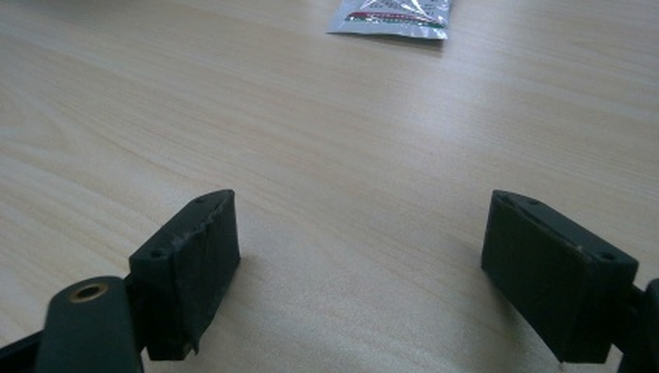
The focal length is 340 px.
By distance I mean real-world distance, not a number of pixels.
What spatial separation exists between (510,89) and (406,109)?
56 millimetres

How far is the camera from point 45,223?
11.2 centimetres

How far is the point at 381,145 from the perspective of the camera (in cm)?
13.7

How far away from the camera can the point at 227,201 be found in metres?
0.084

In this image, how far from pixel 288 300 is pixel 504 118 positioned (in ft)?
0.395

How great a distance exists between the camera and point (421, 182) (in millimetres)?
124

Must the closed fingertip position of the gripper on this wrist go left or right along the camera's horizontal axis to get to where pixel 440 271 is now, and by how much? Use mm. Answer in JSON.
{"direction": "right", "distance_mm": 25}

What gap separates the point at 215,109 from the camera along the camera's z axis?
0.151 metres

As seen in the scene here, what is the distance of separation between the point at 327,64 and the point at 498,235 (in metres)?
0.128

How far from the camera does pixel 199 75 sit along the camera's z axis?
0.170 metres

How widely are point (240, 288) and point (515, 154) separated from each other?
0.374 ft

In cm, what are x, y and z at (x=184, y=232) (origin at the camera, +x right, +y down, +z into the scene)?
(-2.9, 0.9, 6.7)

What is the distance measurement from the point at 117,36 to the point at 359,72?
0.145m

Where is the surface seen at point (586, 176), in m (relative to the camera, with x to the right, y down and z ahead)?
(0.097, -0.004, 0.126)

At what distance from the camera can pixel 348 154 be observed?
0.133 meters

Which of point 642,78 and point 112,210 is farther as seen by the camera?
point 642,78

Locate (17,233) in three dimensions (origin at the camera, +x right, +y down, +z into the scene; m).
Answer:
(-0.101, 0.016, 0.109)

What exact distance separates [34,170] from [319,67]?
0.423 ft

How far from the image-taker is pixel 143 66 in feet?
0.575

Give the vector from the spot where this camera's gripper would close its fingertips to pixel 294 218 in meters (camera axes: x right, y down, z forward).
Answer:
(-0.020, 0.004, 0.001)

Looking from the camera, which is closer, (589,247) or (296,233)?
(589,247)

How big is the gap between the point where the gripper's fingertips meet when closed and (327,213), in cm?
1.0

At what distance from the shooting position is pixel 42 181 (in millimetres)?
124

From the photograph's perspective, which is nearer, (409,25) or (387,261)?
(387,261)

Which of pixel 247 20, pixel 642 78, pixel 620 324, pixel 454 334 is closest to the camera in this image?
pixel 620 324

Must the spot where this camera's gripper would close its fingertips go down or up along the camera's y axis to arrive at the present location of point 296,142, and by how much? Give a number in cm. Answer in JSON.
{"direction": "up", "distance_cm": 2.4}

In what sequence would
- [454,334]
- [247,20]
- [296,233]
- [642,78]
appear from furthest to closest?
[247,20] > [642,78] > [296,233] > [454,334]
